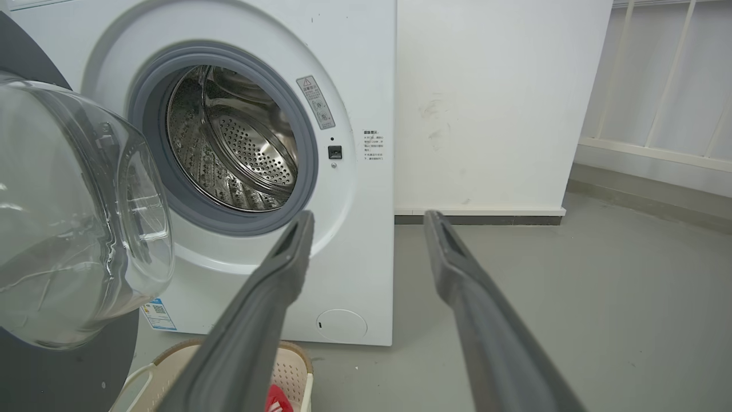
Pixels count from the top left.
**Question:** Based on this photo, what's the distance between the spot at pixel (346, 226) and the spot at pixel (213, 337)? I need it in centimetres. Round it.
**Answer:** Roughly 45 cm in a straight line.

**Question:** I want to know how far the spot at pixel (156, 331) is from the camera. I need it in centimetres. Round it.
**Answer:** Close to 74 cm.

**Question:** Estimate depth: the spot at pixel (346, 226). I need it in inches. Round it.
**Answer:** Maybe 20 in.

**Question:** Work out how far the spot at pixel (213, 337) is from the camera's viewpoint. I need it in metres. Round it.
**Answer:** 0.06 m or so.

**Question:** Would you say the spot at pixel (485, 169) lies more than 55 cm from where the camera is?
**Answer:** yes

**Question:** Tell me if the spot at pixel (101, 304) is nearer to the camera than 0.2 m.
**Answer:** no

